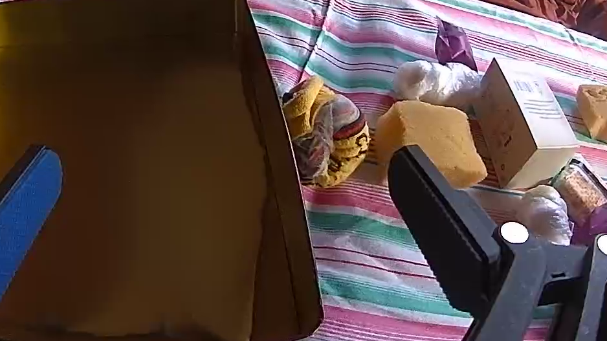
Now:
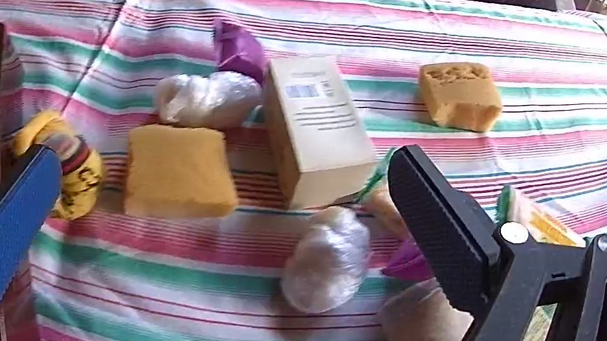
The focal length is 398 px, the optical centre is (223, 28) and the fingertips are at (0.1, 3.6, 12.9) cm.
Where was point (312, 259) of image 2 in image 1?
[538, 222]
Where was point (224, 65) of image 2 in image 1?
[454, 57]
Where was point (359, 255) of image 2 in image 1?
[567, 222]
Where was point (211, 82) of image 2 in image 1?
[451, 70]
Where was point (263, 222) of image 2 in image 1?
[486, 198]
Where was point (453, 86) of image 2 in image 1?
[605, 104]
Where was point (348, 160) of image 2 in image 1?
[565, 144]
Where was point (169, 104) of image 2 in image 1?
[418, 85]
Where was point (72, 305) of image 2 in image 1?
[332, 273]
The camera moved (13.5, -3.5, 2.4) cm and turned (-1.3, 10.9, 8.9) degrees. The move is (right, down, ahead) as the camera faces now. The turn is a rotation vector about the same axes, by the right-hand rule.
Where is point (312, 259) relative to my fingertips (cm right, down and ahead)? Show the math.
In image 1: (538, 222)
Lens distortion: too large to triangulate
Estimated depth ≈ 18.5 cm
Right of the camera ≈ 4.8 cm
Down from the camera ≈ 12.4 cm
Offset = (right, down, depth) - fingertips = (4.8, 12.4, 18.5) - (0.1, 3.6, 12.9) = (4.7, 8.8, 5.6) cm
Between the fingers? no
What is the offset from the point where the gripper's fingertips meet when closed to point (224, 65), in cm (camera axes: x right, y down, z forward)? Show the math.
In image 1: (454, 57)
Lens distortion: too large to triangulate
Estimated depth ≈ 29.7 cm
Right of the camera = (x - centre x) × depth / focal length = (224 - 223) × 29.7 / 398 = 0.1 cm
Down from the camera = (y - centre y) × depth / focal length = (65 - 28) × 29.7 / 398 = 2.8 cm
Offset = (right, down, depth) - fingertips = (0.1, 2.8, 29.7) - (0.1, 3.6, 12.9) = (0.0, -0.8, 16.8) cm
Between the fingers? no
